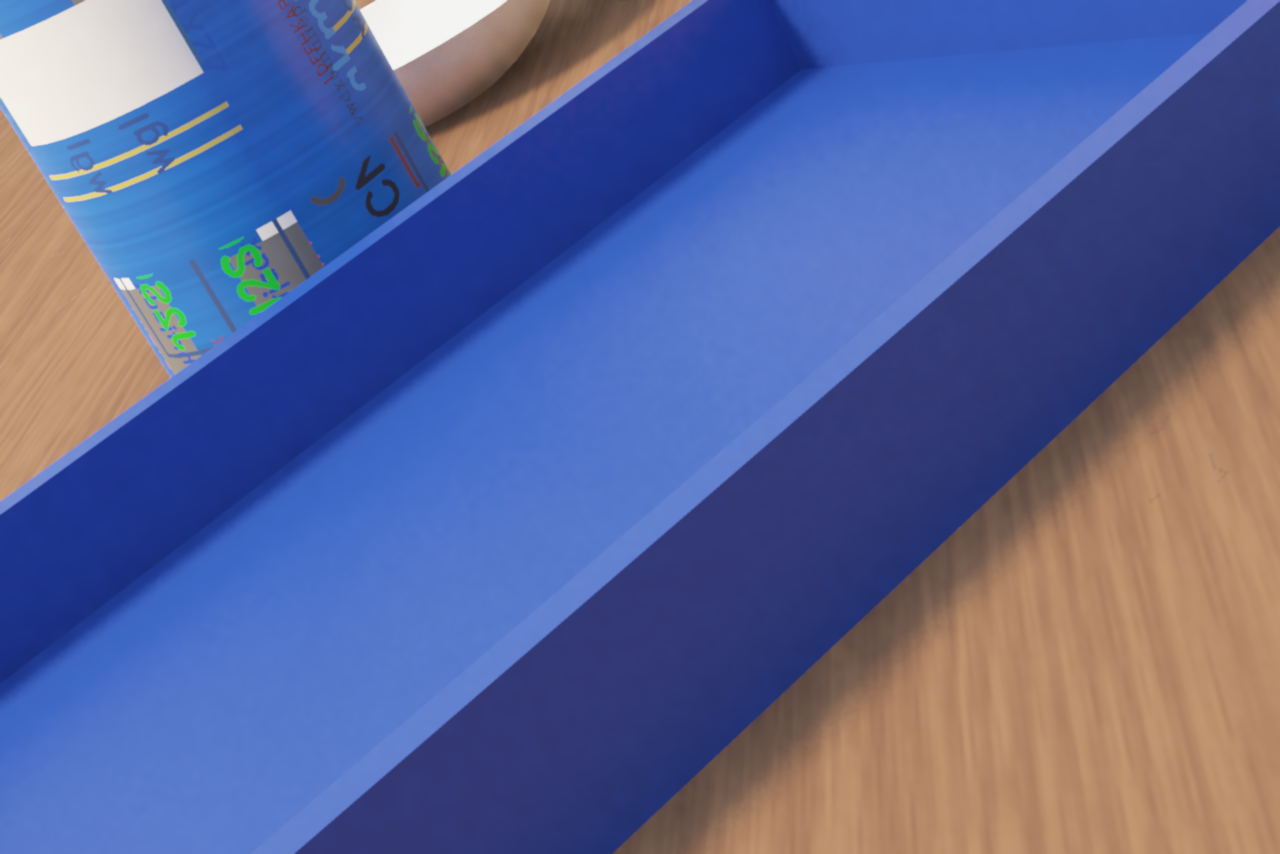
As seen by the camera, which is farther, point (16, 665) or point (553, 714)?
point (16, 665)

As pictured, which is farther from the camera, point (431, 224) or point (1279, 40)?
point (431, 224)

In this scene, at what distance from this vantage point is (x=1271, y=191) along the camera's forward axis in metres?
0.34

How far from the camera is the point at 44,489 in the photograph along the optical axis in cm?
41.8

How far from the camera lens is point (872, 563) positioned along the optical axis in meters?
0.30

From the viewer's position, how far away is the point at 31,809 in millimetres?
362

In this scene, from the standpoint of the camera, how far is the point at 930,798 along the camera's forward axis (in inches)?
10.18

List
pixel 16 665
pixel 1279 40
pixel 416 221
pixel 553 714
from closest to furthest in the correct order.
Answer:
pixel 553 714
pixel 1279 40
pixel 16 665
pixel 416 221

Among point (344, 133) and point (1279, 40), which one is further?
point (344, 133)

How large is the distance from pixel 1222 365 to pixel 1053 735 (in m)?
0.08

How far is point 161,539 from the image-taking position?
17.00 inches

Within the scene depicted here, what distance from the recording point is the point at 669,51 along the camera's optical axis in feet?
1.61

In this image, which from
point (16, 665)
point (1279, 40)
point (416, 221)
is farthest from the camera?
point (416, 221)

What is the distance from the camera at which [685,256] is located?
17.38 inches

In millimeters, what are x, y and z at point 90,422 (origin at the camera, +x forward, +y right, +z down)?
(545, -132, -1)

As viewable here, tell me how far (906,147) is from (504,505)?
115 mm

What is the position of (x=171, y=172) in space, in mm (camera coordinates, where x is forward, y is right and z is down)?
(474, -98, -53)

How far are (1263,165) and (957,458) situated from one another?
0.07 m

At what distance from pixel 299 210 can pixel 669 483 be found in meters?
0.16

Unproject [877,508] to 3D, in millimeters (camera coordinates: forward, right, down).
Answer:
(300, 31, 11)

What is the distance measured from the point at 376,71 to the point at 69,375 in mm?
145

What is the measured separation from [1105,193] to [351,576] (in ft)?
0.47

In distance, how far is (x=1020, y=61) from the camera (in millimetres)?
448
